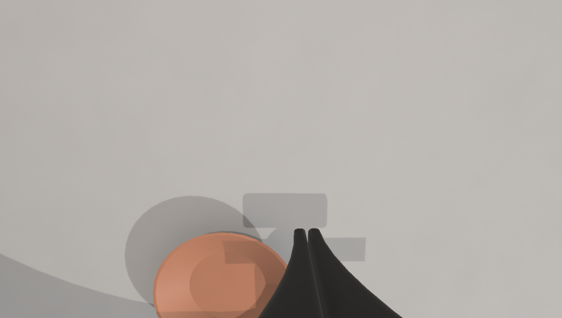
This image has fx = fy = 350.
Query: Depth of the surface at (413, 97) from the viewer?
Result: About 32.8 centimeters
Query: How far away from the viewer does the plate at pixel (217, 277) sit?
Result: About 36.8 centimeters
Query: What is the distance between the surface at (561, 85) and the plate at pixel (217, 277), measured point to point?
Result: About 38.2 centimeters
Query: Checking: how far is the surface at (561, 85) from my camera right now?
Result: About 32.8 centimeters
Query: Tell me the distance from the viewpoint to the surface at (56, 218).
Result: About 35.2 centimeters
